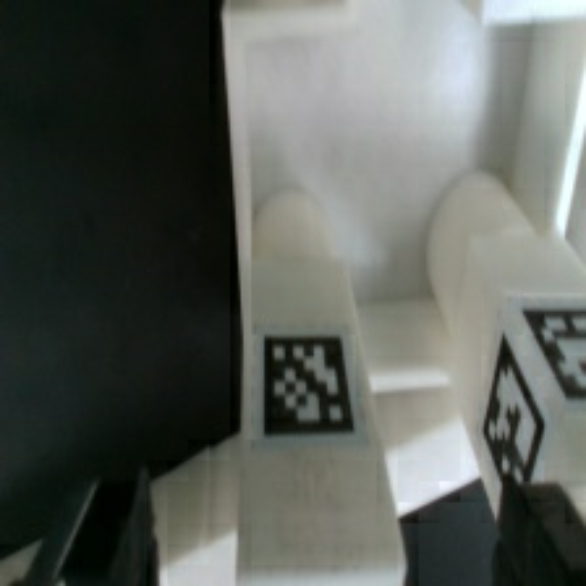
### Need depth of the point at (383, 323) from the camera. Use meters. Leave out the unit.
0.157

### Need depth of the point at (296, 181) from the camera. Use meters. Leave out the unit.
0.146

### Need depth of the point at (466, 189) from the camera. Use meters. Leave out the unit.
0.145

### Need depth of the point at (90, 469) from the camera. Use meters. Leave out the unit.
0.180

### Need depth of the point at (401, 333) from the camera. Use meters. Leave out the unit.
0.153

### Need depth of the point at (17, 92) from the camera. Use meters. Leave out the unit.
0.132

